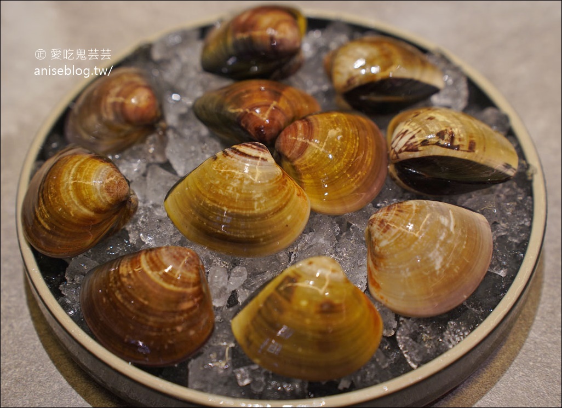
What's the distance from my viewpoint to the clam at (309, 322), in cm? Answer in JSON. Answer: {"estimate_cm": 29.0}
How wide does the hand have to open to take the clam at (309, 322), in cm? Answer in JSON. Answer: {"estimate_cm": 5.8}
